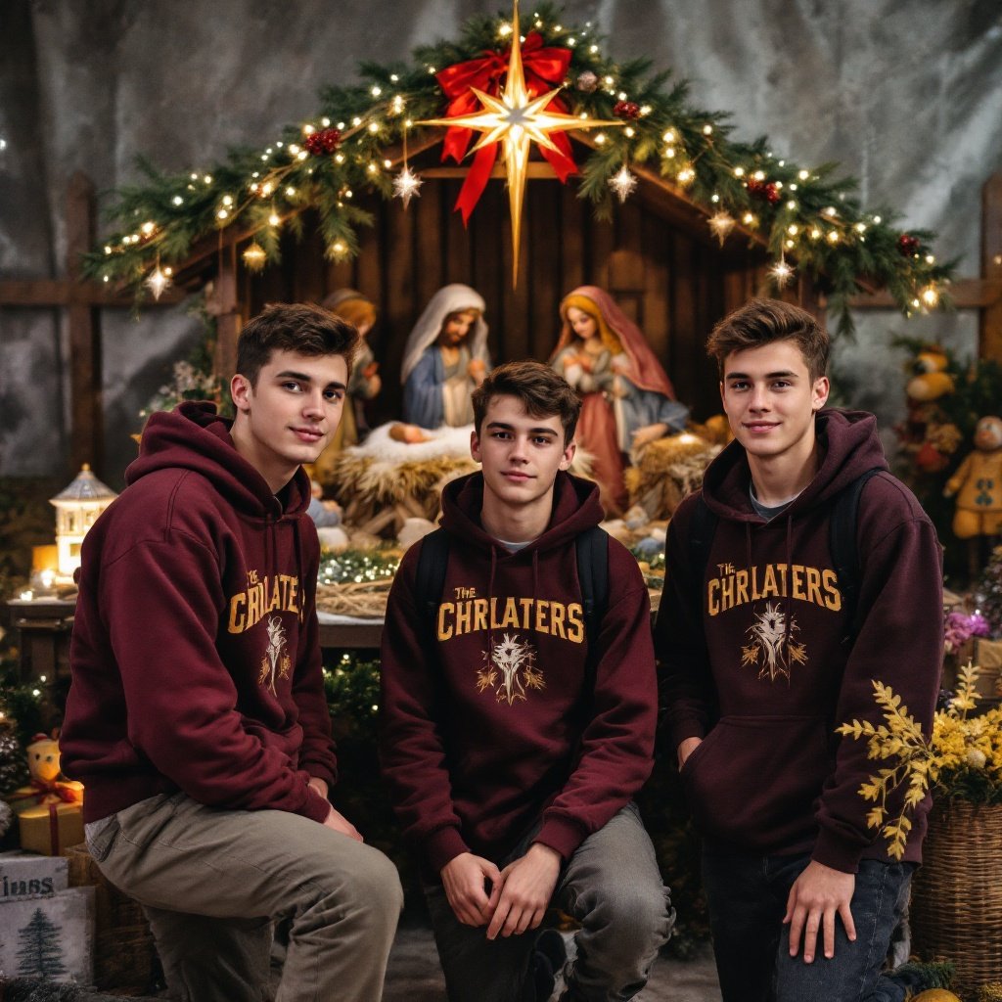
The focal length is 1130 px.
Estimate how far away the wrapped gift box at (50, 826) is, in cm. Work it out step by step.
Endpoints: (18, 828), (83, 828)
Physical span: about 19.1 cm
Span in pixels = 83 - 18 = 65 px
Distance from the camera = focal length * physical span / span in pixels = 1130 * 19.1 / 65 = 332.0 cm
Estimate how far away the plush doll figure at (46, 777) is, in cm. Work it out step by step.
Endpoints: (46, 736), (46, 805)
Physical span: about 21.5 cm
Span in pixels = 805 - 736 = 69 px
Distance from the camera = focal length * physical span / span in pixels = 1130 * 21.5 / 69 = 352.1 cm
